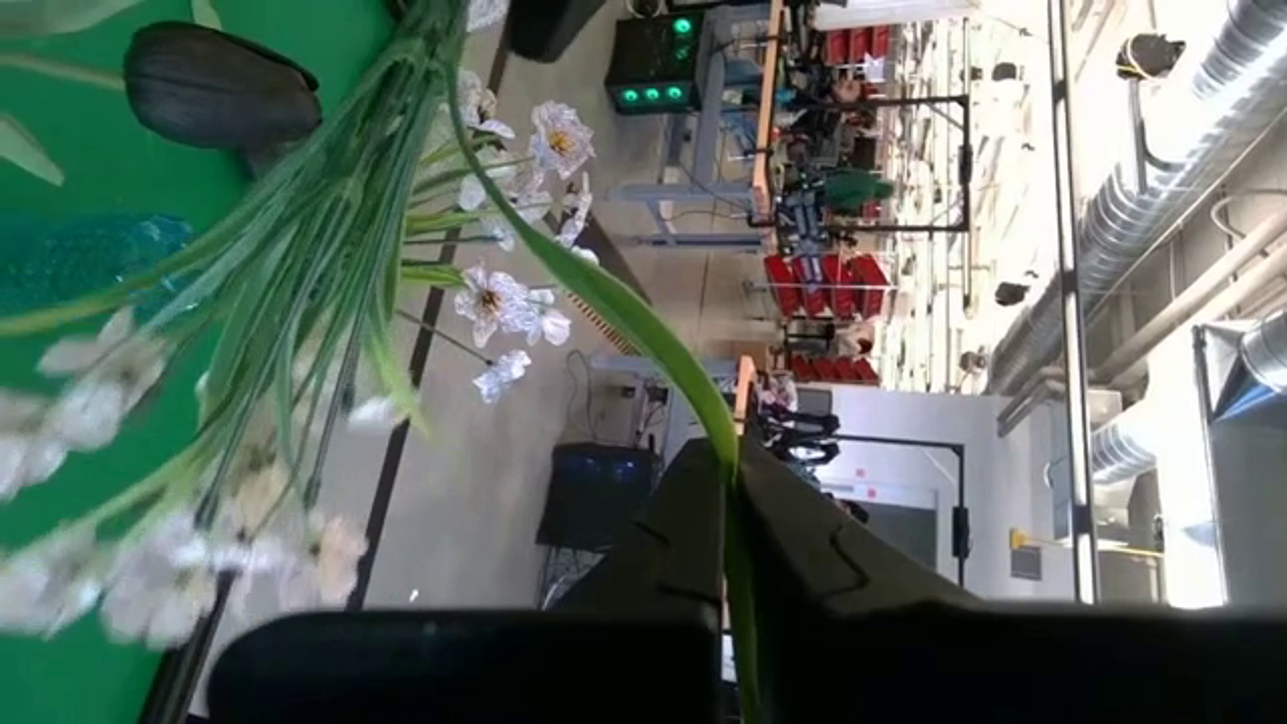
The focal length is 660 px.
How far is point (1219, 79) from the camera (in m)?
2.520
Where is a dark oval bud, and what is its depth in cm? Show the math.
Position in the image: (218, 87)
Endpoints: (197, 148), (244, 39)
Size in the image = sqrt((244 - 197)^2 + (148 - 39)^2) = 119 px
Physical size ≈ 3.2 cm
Depth = focal length * physical size / size in the image = 660 * 3.2 / 119 = 17.7 cm
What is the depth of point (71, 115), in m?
0.395
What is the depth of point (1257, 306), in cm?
257.9
